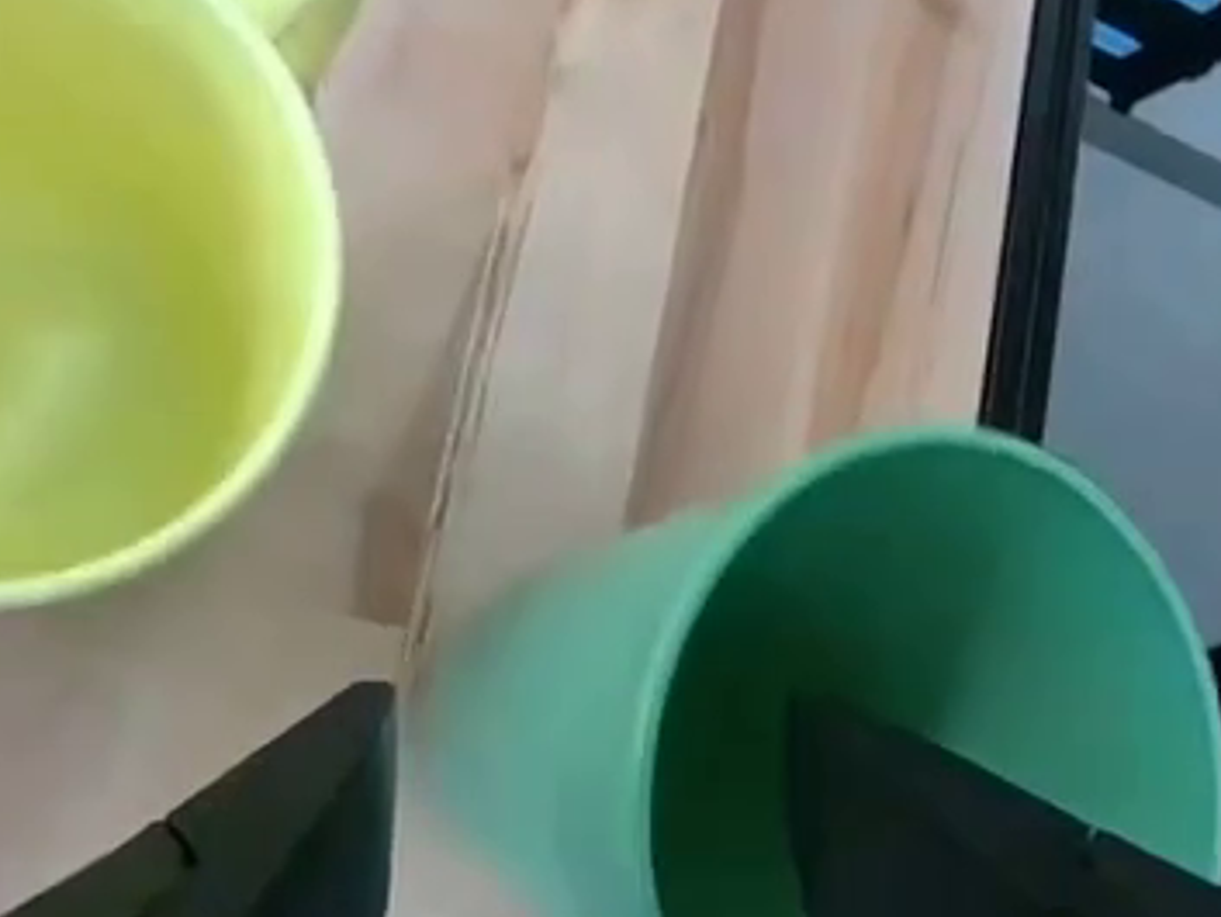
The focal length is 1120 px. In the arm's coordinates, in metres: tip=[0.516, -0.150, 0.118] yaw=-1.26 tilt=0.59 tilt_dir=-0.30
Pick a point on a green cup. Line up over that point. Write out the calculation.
Green cup: at (551, 738)
Where the gripper would land: (329, 711)
Offset right in the image: about 0.009 m
Offset up in the image: about -0.001 m
Image right, in the arm's axes = (cos(yaw), sin(yaw)) = (cos(-1.26), sin(-1.26)) = (0.306, -0.952)
Image up, in the arm's axes = (-sin(yaw), cos(yaw)) = (0.952, 0.306)
Move = offset right * image right + offset up * image up = 0.009 * (0.306, -0.952) + (-0.001) * (0.952, 0.306) = (0.002, -0.009) m
Goal = tip + move = (0.516, -0.150) + (0.002, -0.009) = (0.518, -0.159) m
Distance to move = sqrt(0.002^2 + (-0.009)^2) = 0.009 m
Lined up already (within 0.02 m)? 0.009 < 0.02, so yes
